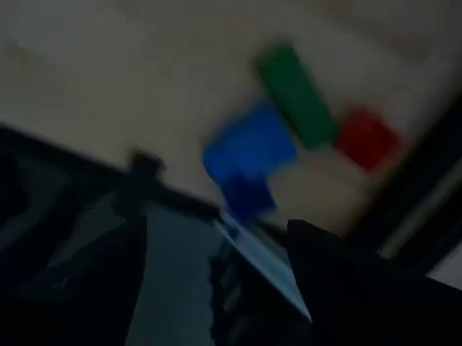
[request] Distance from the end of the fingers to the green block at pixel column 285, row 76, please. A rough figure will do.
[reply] 5 in.
